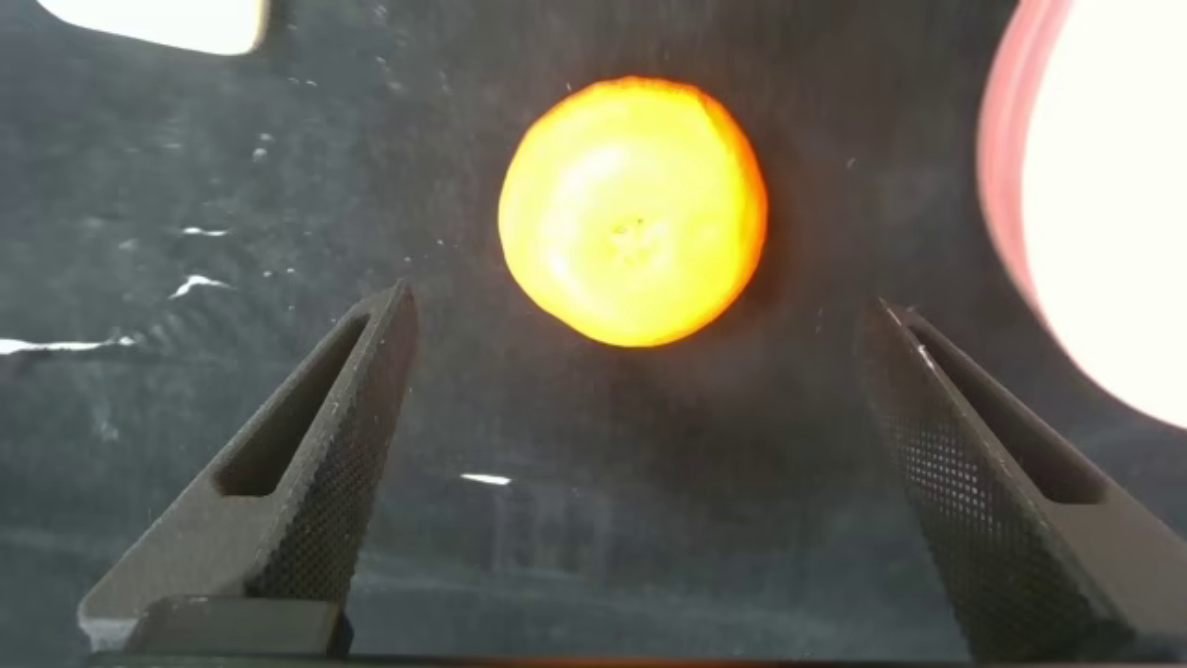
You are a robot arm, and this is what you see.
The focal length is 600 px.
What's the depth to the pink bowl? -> Looks like 123 millimetres.
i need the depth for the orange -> 149 millimetres, roughly.
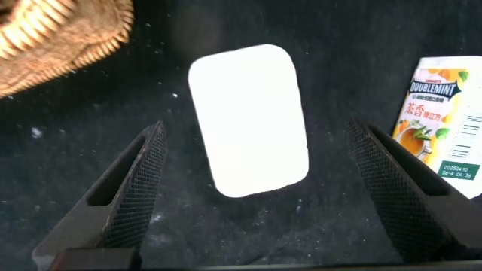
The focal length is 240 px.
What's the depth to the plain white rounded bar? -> Looks like 140 millimetres.
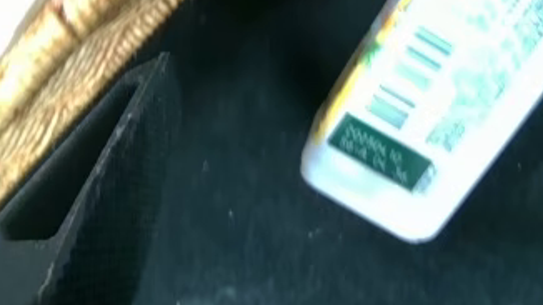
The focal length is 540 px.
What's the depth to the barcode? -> Looks like 128 millimetres.
